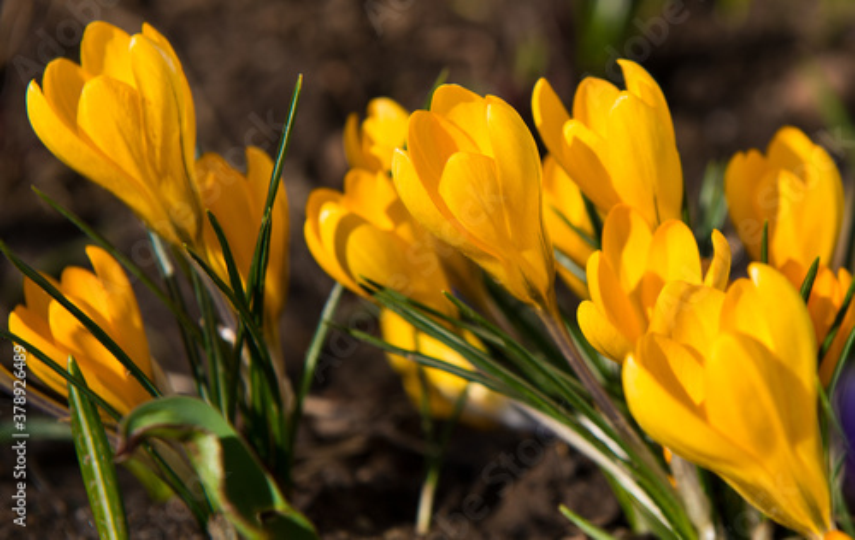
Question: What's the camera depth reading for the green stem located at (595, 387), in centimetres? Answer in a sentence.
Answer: The green stem located at (595, 387) has a depth from the camera of 24.9 cm.

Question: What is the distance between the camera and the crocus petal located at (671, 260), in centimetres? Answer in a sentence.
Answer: Seen from the camera, the crocus petal located at (671, 260) lies at a depth of 23.3 cm.

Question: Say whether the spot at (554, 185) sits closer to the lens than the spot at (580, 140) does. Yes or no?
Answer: No.

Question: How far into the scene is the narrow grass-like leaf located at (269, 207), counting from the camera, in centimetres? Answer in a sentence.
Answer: The distance between the camera and the narrow grass-like leaf located at (269, 207) comes out to 25.1 cm.

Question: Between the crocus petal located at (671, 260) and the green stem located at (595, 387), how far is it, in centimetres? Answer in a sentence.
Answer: The vector from the green stem located at (595, 387) to the crocus petal located at (671, 260) has a length of 3.0 cm.

